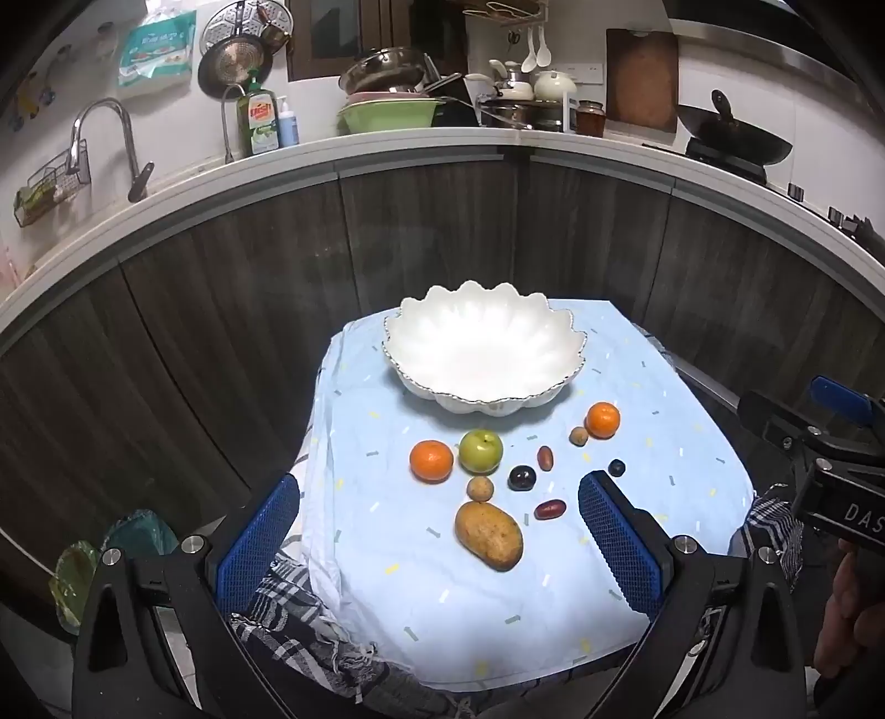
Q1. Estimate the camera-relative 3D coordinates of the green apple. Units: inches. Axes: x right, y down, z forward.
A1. 1.7, 3.0, 13.5

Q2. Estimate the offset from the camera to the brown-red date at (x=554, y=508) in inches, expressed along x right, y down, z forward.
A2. 4.5, 5.2, 12.2

